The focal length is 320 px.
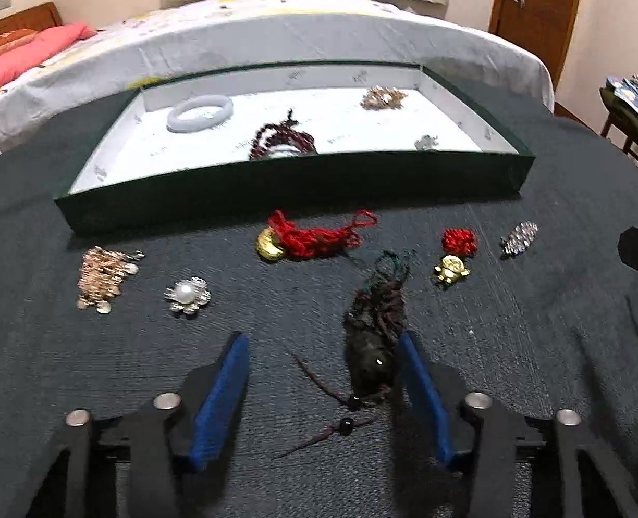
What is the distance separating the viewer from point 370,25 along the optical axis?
17.64 inches

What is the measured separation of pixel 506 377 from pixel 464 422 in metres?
0.074

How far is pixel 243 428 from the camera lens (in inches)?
4.28

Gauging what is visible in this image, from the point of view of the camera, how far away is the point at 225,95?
1.021ft

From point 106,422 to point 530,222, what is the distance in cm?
25.3

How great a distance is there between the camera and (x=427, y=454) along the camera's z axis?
0.102 meters

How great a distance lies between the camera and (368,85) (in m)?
0.330

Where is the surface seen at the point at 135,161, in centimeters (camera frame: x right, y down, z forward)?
(-15.5, -8.2, 23.0)

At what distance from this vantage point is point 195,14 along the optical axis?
72.4 cm

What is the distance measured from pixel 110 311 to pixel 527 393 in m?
0.207

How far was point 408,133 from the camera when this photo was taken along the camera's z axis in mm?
260

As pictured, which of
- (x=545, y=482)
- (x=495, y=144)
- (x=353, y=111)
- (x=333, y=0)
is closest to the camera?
(x=545, y=482)

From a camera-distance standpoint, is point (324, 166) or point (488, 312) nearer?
point (488, 312)

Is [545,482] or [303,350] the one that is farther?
[303,350]

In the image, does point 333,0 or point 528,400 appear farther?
point 333,0

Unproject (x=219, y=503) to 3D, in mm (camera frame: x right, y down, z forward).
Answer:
(-37, 89, 88)

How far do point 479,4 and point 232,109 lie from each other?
2198 millimetres

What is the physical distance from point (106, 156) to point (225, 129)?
108mm

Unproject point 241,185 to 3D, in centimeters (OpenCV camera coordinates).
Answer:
(-4.3, -4.0, 17.1)

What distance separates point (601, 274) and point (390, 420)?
183 millimetres

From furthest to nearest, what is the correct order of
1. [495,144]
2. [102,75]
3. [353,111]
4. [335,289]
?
[102,75] → [353,111] → [495,144] → [335,289]

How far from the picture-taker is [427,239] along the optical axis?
17.6cm

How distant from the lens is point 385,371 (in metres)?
0.115
